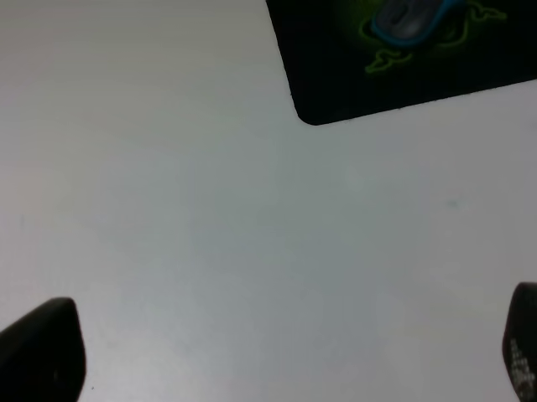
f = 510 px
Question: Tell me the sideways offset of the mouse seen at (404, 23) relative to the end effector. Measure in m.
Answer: Right: 0.120 m.

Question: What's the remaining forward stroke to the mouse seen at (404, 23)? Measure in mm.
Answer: 402 mm.

